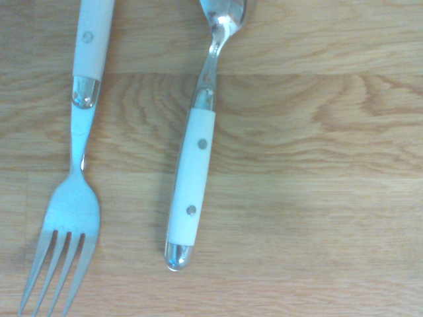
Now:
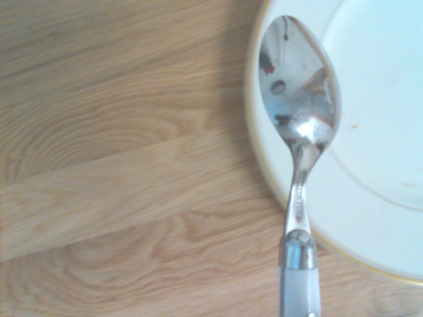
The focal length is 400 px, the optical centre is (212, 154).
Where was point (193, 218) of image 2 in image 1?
[377, 83]
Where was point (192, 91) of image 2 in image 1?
out of view
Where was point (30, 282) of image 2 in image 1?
[149, 113]
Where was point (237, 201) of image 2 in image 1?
out of view
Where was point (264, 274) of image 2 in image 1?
out of view
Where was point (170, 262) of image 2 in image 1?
[336, 132]
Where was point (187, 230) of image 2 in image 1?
[366, 96]
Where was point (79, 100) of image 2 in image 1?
out of view
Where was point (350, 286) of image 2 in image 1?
out of view
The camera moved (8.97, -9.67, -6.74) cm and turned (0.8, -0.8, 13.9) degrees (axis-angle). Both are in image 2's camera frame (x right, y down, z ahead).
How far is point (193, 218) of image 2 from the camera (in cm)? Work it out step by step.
Same point in image 1: (377, 83)
Lens distortion: small
Corrected for the turn = (377, 83) rotated by (-0.8, 0.8, -13.9) degrees = (362, 50)
Disparity in x = 362 - 193 = 169 px
Pixels from centre = 362 - 212 = 150 px
Depth = (focal length × move right - pixels from centre × move ahead) / disparity = (400 × 8.97 - 150 × (-6.74)) / 169 = (3588 - (-1011)) / 169 = 4599 / 169 = 27.2 cm
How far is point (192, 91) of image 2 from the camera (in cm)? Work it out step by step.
Same point in image 1: out of view, so can't triangulate
Depth by eye ≈ 28.2 cm
